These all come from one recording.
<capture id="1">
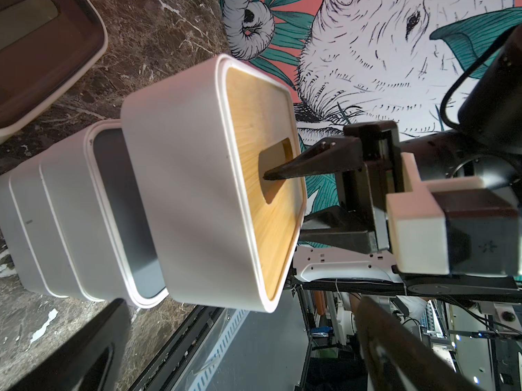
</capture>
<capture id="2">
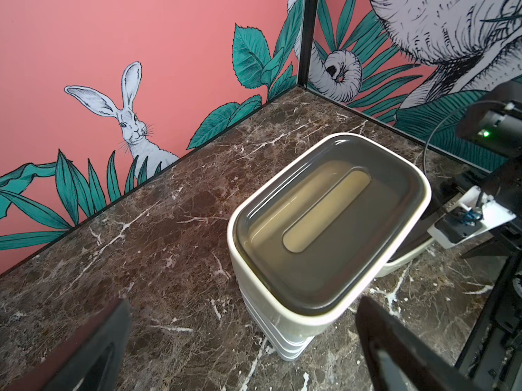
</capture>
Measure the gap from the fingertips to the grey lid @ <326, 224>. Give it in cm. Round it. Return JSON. {"estimate_cm": 14}
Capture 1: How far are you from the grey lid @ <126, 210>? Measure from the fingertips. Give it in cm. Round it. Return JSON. {"estimate_cm": 10}
